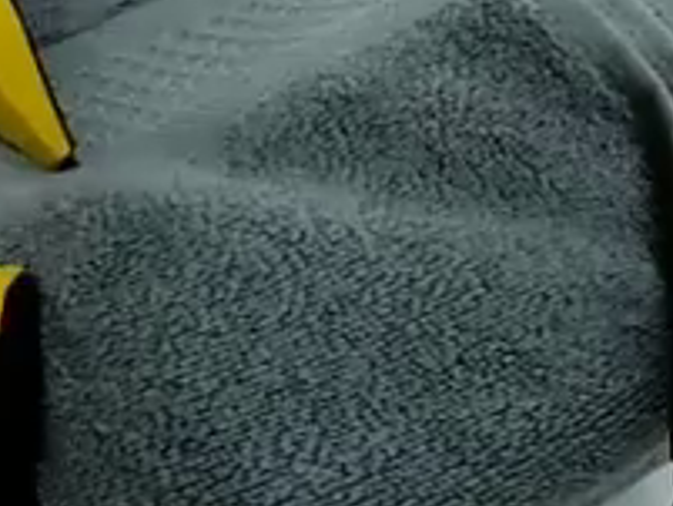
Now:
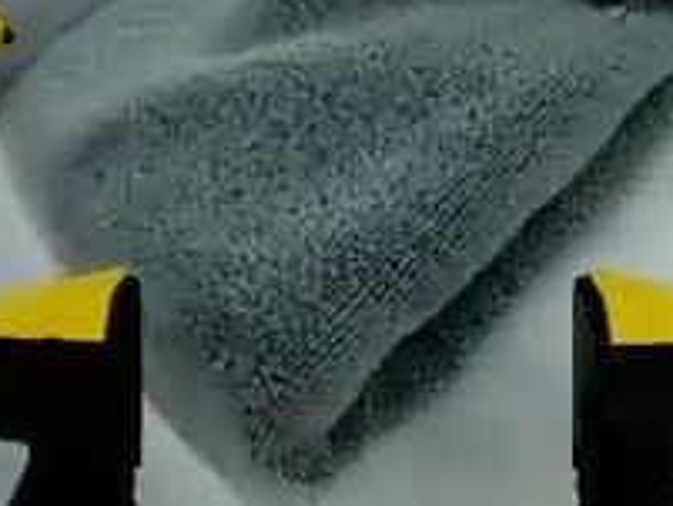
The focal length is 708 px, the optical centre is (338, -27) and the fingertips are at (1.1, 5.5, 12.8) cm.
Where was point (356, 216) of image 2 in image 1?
[311, 492]
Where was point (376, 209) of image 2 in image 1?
[339, 493]
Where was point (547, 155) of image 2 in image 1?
[568, 489]
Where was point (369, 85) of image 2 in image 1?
[390, 321]
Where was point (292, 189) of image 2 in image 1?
[244, 414]
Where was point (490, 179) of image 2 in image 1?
[489, 505]
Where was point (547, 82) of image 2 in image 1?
[605, 400]
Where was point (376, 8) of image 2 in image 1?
[436, 187]
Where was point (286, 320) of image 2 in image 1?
out of view
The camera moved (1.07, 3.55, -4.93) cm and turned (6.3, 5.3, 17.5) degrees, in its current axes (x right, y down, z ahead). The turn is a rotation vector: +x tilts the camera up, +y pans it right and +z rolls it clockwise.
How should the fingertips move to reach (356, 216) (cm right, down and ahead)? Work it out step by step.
Same point in image 1: (311, 492)
Lens distortion: too large to triangulate
Depth by eye ≈ 13.4 cm
Right of the camera ≈ 0.4 cm
Down from the camera ≈ 4.8 cm
Offset = (right, down, depth) − fingertips = (0.4, 4.8, 13.4) − (1.1, 5.5, 12.8) = (-0.7, -0.7, 0.6) cm
Between the fingers? maybe
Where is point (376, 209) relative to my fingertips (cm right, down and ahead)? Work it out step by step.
Same point in image 1: (339, 493)
Lens distortion: too large to triangulate
Depth by eye ≈ 13.4 cm
Right of the camera = (x − centre x) × depth / focal length = (376 − 338) × 13.4 / 708 = 0.7 cm
Down from the camera = (y − centre y) × depth / focal length = (209 − (-27)) × 13.4 / 708 = 4.5 cm
Offset = (right, down, depth) − fingertips = (0.7, 4.5, 13.4) − (1.1, 5.5, 12.8) = (-0.4, -1.0, 0.6) cm
Between the fingers? maybe
